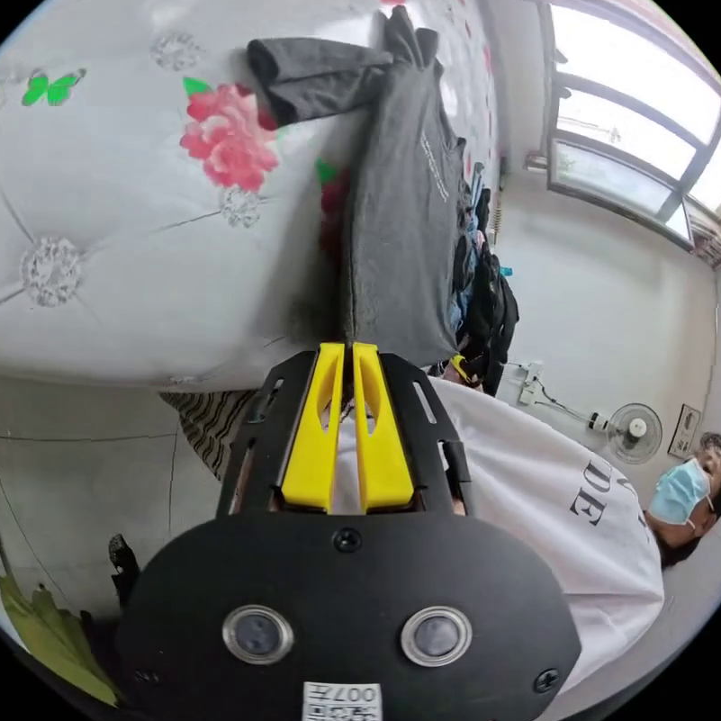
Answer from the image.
[request] Which is the far one, point <277, 316> or point <377, 460>?
[reply] point <277, 316>
[request] Give an estimate of the distance between point <336, 205> and point <377, 460>. Measure in centimetres. Number only.
[reply] 22.9
[request] I'm wondering how far point <549, 391> is from point <569, 395>. Measure in centimetres. Number only.
[reply] 17.3
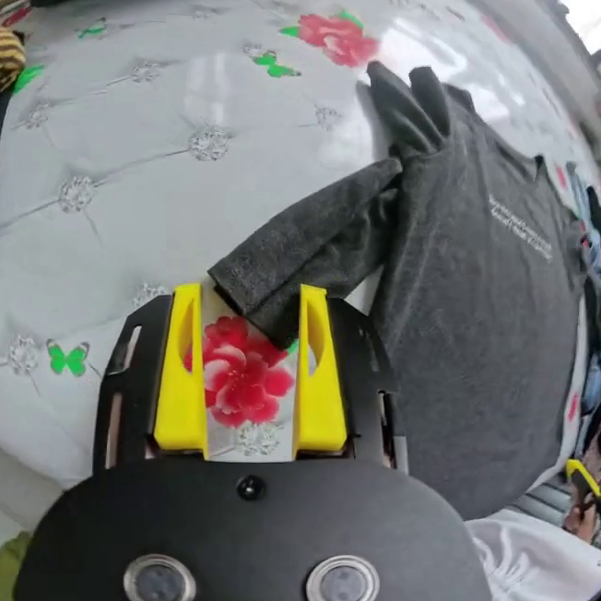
[request] Give an estimate of the distance between point <229, 184> and point <46, 368>. Measure in centimetres. Number only.
[reply] 20.0
[request] I'm wondering how far point <63, 476> is from point <228, 164>. Measure in centimetres. Number only.
[reply] 29.2
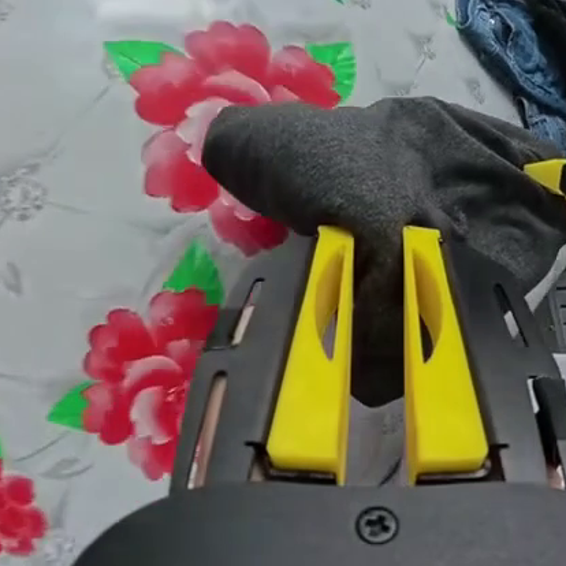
[request] Give an estimate of the distance between point <177, 211> and point <477, 66>. Measure in centimetres. Number only.
[reply] 51.0
[request] I'm wondering how far point <101, 460> is from point <531, 41>. Measure in centimetres. Number only.
[reply] 84.0
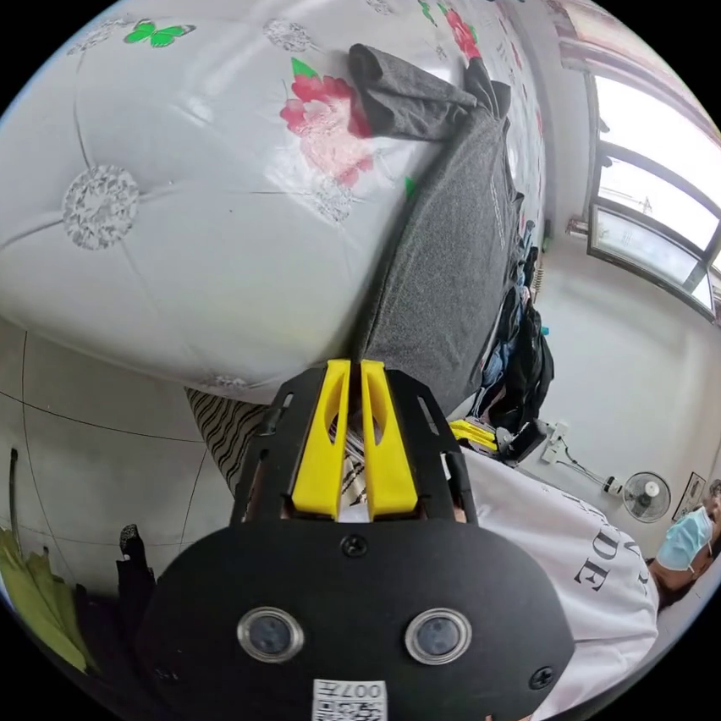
[request] Give an estimate of the distance between point <250, 354> and point <275, 228>. Measure in centimetres. Number only.
[reply] 7.0
[request] I'm wondering how far point <255, 338> is from point <372, 258>. Measure in centimetres. Number only.
[reply] 10.2
